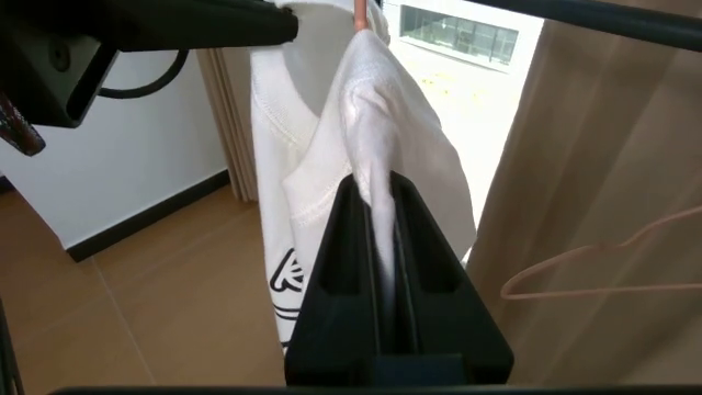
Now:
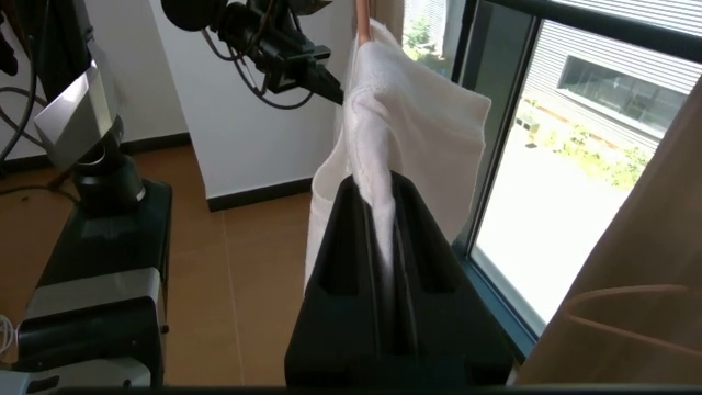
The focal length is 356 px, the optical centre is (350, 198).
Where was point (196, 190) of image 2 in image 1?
[48, 243]
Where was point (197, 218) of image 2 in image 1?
[62, 274]
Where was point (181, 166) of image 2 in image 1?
[13, 219]
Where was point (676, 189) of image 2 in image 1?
[522, 118]
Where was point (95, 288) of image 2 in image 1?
out of view
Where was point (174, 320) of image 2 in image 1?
out of view
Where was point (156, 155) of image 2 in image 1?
out of view
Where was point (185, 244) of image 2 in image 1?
[56, 312]
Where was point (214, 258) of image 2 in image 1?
[101, 313]
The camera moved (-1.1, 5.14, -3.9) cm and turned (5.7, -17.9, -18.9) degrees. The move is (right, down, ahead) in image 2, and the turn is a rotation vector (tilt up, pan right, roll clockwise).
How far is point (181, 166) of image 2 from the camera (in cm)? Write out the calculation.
In image 1: (13, 219)
Lens distortion: too large to triangulate
Depth ≈ 209.7 cm
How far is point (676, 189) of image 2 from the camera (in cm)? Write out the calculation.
In image 1: (522, 118)
Lens distortion: small
Corrected for the turn = (522, 118) rotated by (-5.7, 17.9, 18.9) degrees = (702, 234)
Disparity in y = 234 − 189 = 45 px
Pixels from centre = 234 − 198 = 36 px
Depth = (focal length × move down − pixels from centre × move ahead) ÷ disparity = (356 × 5.14 − 36 × (-3.9)) ÷ 45 = (1829.84 − (-140.4)) ÷ 45 = 1970.24 ÷ 45 = 43.8 cm
